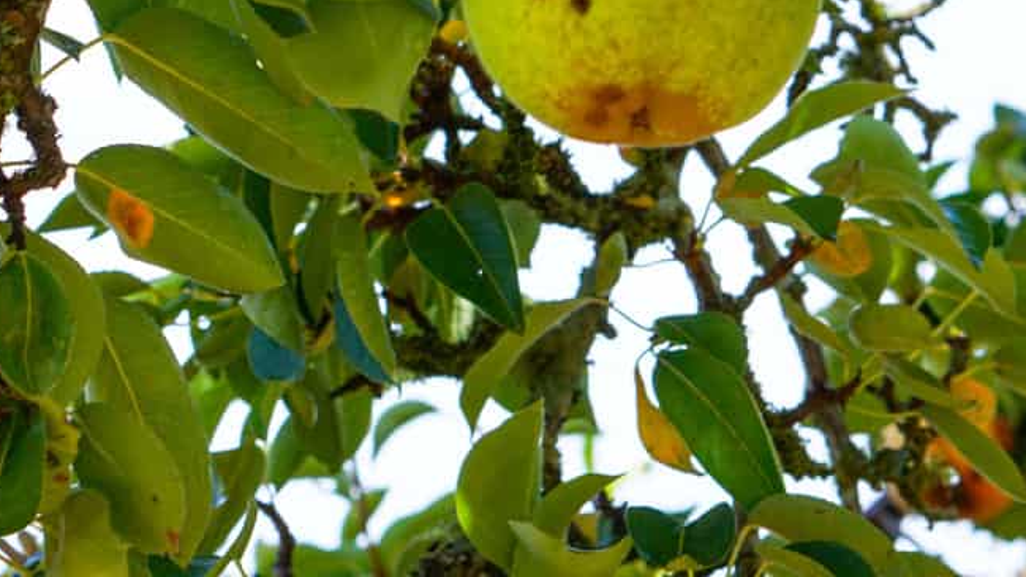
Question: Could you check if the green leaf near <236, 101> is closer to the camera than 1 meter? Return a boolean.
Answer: true

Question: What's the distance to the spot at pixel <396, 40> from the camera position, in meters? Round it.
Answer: 0.71 meters

